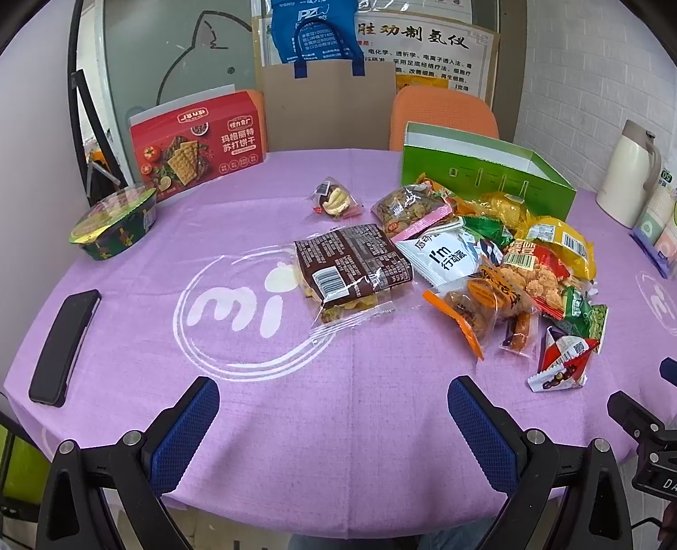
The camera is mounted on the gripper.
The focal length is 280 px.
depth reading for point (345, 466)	0.13 m
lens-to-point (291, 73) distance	0.69 m
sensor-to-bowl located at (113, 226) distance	0.26 m
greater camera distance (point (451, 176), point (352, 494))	point (451, 176)
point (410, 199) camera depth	0.26 m
